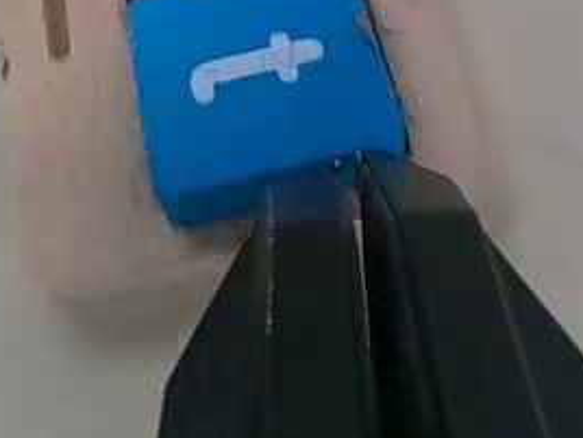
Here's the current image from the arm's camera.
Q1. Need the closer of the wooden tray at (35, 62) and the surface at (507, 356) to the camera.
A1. the surface at (507, 356)

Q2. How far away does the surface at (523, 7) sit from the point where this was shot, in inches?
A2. 5.1 inches

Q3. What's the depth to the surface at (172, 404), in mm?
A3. 69 millimetres

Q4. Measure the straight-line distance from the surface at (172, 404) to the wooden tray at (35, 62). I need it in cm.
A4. 6.5 centimetres

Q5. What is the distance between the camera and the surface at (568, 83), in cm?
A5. 12.5 centimetres

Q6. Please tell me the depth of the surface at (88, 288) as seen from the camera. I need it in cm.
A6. 11.0 centimetres

